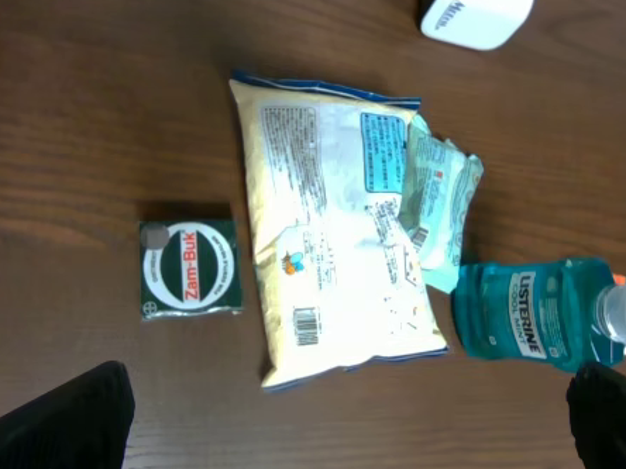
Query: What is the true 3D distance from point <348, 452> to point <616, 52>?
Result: about 19.7in
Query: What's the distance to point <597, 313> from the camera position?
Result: about 9.8in
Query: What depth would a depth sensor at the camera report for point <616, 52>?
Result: about 18.9in
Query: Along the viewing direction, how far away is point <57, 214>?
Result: about 12.0in
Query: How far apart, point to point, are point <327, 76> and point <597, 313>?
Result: about 10.3in
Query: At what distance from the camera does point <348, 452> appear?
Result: about 13.2in
